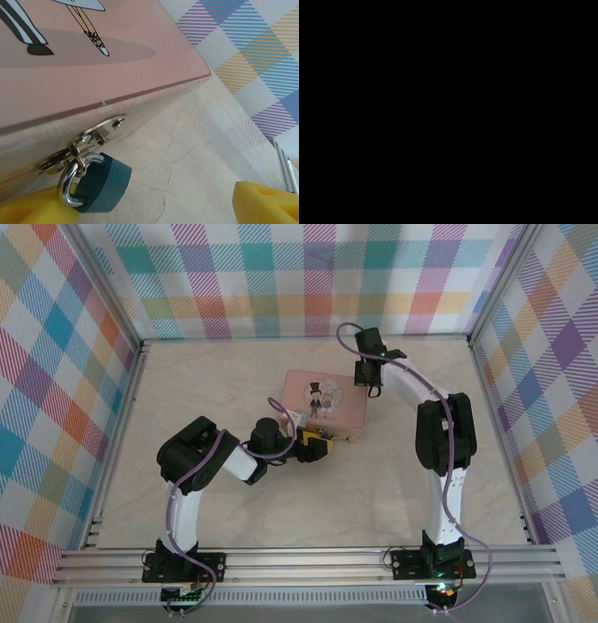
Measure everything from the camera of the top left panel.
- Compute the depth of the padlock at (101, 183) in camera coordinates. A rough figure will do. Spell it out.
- Eight centimetres
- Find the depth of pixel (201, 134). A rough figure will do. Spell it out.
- Twenty-nine centimetres
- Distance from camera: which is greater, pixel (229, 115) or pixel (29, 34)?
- Pixel (229, 115)
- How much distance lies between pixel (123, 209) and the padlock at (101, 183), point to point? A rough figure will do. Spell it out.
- Seven centimetres
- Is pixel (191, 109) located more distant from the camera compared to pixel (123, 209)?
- Yes
